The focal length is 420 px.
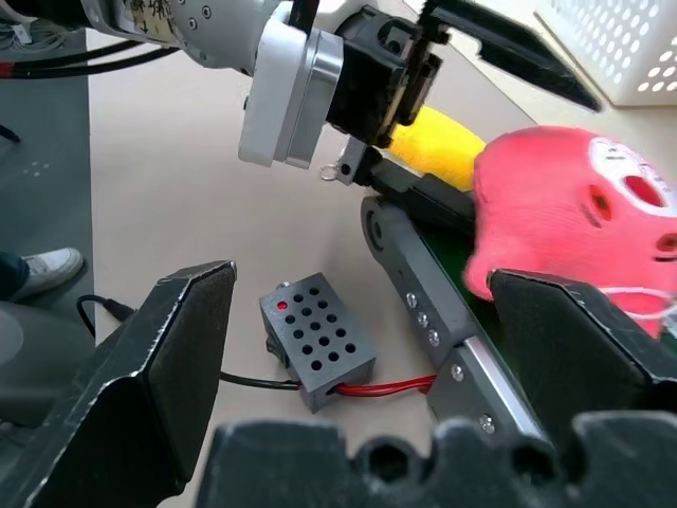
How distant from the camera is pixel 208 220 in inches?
11.72

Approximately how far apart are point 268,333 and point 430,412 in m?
0.098

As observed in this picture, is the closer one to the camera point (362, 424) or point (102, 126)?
point (362, 424)

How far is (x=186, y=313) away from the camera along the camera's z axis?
0.071 m

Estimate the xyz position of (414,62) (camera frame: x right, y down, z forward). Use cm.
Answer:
(3.6, -8.6, 18.7)

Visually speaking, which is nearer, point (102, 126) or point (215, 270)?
point (215, 270)

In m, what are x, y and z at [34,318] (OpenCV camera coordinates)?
(-0.256, 0.055, 0.355)

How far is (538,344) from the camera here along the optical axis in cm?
8.4

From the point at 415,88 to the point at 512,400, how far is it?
145 millimetres

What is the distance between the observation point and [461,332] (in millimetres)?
188

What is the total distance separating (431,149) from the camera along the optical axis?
0.288 m

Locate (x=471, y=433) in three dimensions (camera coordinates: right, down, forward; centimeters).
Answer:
(1.7, 2.1, 5.0)

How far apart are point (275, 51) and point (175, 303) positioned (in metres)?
0.094

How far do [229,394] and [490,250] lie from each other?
15.1cm

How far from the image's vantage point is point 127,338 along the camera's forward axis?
0.063 meters

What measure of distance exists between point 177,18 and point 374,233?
148 millimetres

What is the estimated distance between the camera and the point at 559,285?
0.077 meters

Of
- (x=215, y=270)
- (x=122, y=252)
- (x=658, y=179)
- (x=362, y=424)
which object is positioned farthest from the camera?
(x=122, y=252)

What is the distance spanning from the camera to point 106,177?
12.73 inches

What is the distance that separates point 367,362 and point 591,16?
40.5 cm

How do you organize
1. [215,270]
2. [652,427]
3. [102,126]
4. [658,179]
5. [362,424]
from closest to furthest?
[652,427]
[215,270]
[658,179]
[362,424]
[102,126]

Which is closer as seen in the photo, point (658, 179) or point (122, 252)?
point (658, 179)

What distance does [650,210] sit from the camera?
0.152 metres
